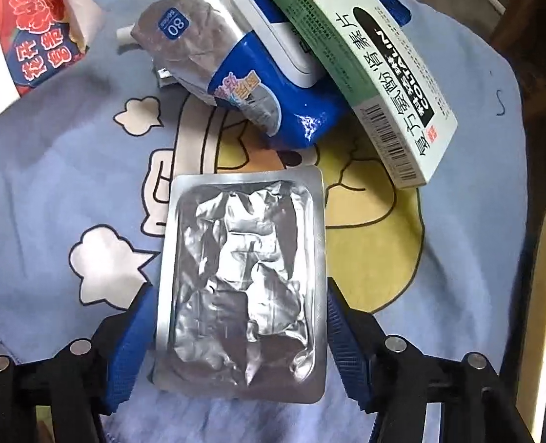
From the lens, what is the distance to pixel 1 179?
12.0 cm

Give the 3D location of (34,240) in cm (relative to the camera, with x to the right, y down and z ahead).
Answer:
(-11.6, 1.1, 11.3)

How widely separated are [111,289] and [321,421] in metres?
0.104

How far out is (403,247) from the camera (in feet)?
0.440

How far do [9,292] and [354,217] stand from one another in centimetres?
17.2

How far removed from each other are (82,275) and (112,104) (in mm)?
102

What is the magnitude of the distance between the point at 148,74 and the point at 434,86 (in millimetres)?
170

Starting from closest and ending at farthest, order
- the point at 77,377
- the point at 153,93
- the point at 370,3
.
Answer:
the point at 77,377, the point at 370,3, the point at 153,93

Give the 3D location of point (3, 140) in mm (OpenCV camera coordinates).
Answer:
(-171, -51, 129)

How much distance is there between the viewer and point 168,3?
0.098 m

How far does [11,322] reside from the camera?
0.309ft

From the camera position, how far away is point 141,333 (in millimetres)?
90

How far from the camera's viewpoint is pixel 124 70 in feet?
0.524

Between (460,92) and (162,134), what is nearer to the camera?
(162,134)

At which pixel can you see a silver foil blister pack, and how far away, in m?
(244,285), 0.108 m

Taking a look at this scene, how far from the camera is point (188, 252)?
0.379 ft

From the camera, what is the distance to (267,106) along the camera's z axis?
0.112 meters

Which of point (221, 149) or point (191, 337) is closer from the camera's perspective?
point (191, 337)

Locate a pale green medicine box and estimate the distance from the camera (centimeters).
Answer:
[356,56], 10.2 centimeters
